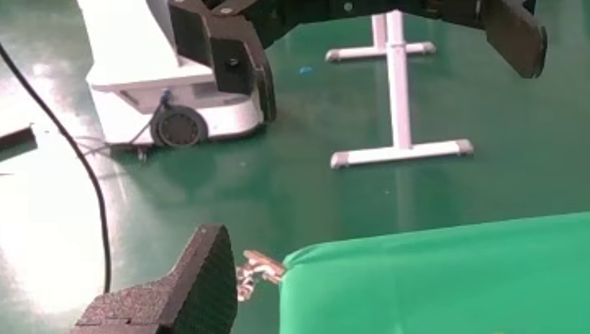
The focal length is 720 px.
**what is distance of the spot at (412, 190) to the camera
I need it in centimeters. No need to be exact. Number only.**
184

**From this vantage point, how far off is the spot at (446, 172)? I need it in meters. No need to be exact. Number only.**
1.89

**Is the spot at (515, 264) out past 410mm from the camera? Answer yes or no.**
Yes

